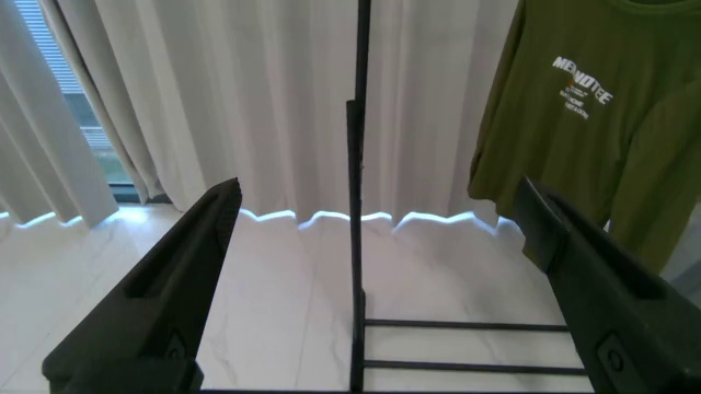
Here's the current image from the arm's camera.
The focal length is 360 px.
camera depth of point (584, 281): 0.14 metres.
distance from camera to point (469, 336): 1.12 metres.
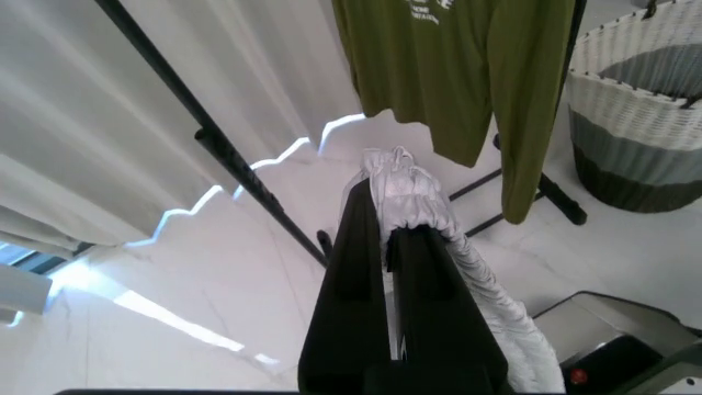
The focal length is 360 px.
camera depth of point (262, 371): 1.11 metres.
distance from camera to point (530, 239): 1.09 metres.
